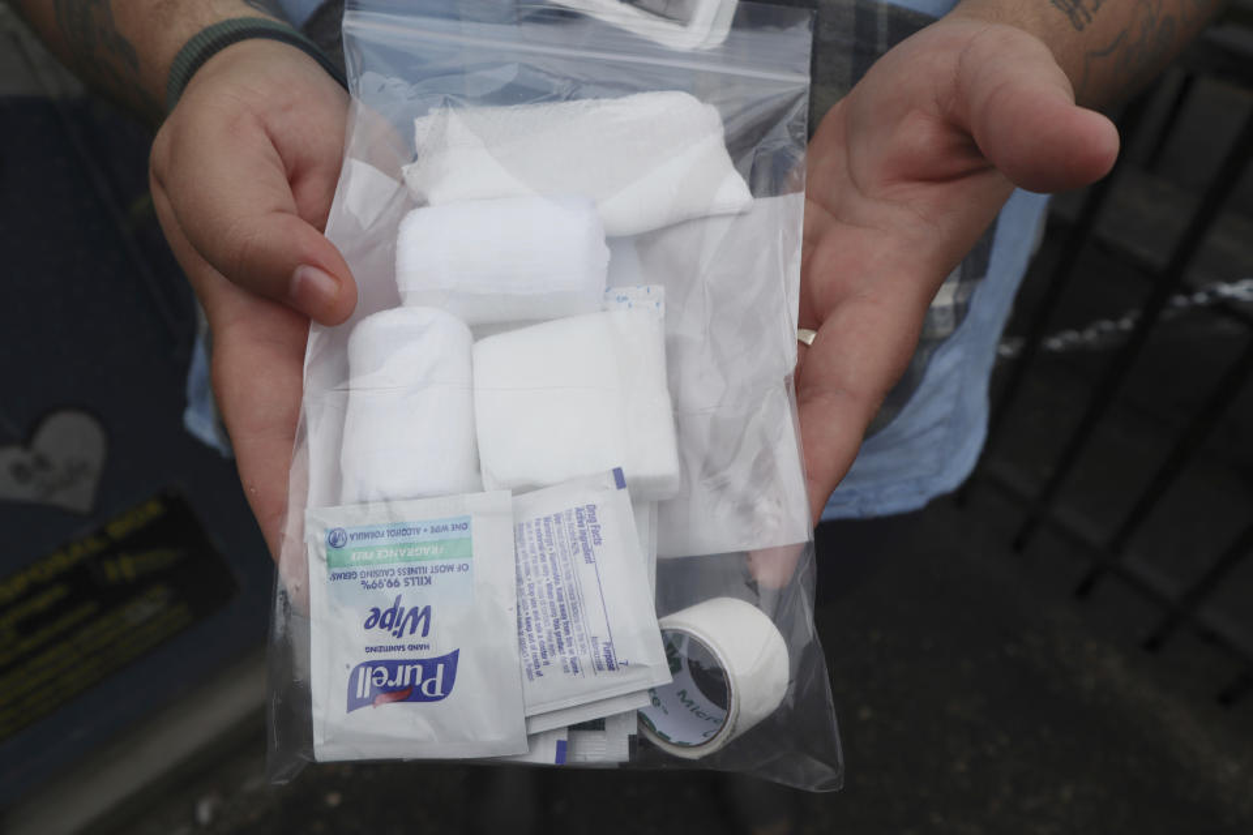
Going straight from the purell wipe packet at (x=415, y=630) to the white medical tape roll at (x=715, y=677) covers 8.2 centimeters.
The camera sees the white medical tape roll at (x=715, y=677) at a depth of 28.4 centimeters.
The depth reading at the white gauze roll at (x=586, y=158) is 33.0 centimeters.
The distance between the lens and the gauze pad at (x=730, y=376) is 31.2 centimeters.
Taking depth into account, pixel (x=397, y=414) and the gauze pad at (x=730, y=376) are 9.8 centimeters apart.
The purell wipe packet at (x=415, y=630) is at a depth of 26.8 centimeters.
